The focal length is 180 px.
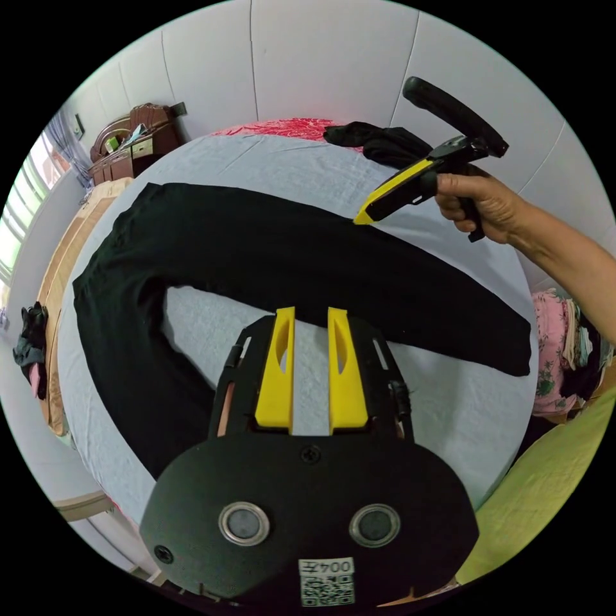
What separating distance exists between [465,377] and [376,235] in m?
0.314

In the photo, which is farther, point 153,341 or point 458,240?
point 458,240

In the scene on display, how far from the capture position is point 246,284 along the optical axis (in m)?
0.263

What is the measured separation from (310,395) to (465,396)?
28.5 cm

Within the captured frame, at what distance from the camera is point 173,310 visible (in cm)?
26.1

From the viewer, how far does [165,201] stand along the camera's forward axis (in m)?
0.326

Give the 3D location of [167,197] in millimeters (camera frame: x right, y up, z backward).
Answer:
(-383, 310, -331)

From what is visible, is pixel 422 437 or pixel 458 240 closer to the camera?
pixel 422 437

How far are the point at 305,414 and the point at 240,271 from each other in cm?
23.3

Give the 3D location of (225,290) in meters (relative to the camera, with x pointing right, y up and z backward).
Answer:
(-0.132, 0.035, -0.259)

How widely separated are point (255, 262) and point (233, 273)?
0.038 meters

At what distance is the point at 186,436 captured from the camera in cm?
19.7

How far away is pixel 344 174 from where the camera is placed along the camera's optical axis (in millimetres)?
377

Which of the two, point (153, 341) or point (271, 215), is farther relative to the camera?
point (271, 215)

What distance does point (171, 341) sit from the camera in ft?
0.809

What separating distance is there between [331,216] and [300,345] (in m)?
0.243

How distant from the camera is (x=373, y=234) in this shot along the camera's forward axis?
1.009 feet

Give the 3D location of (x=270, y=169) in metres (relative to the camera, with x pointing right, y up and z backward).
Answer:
(-0.105, 0.369, -0.373)

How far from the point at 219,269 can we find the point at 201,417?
9.01 inches

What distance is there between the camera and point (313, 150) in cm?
41.2

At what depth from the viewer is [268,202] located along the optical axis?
31.6cm
